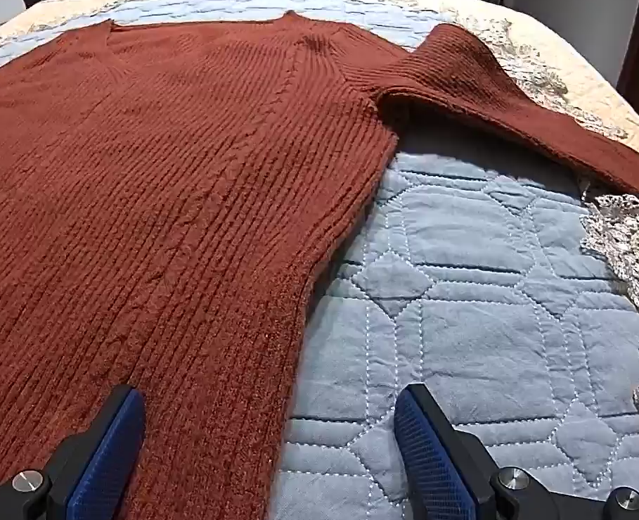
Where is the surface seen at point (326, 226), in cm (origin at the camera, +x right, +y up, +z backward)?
(0.2, 1.1, -14.6)

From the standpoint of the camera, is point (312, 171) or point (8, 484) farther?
point (312, 171)

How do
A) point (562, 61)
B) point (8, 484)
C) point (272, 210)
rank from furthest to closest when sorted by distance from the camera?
point (562, 61)
point (272, 210)
point (8, 484)

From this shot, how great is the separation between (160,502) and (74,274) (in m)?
0.084

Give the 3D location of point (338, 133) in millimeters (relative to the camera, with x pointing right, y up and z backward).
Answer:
(9, 57, -190)

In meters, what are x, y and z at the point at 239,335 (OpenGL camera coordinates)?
(-0.022, -0.021, -0.117)

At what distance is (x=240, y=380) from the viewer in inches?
4.25

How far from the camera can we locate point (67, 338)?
11.5 cm

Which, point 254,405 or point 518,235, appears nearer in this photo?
point 254,405

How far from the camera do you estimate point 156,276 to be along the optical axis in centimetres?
13.2

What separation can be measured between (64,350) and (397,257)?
0.376 feet

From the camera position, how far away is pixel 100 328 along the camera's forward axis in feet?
0.388

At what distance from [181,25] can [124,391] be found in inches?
13.33

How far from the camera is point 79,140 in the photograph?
0.631 ft

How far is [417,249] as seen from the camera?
15.6 cm

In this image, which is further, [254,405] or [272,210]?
[272,210]

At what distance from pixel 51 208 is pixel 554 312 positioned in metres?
0.197

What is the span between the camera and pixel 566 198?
184 mm

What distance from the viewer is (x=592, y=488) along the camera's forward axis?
0.094 metres

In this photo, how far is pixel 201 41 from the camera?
29.0 cm

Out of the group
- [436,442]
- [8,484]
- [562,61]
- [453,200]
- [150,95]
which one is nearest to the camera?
[8,484]

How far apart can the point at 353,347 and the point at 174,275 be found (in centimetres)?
6.0

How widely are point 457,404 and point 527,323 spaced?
4.2 centimetres
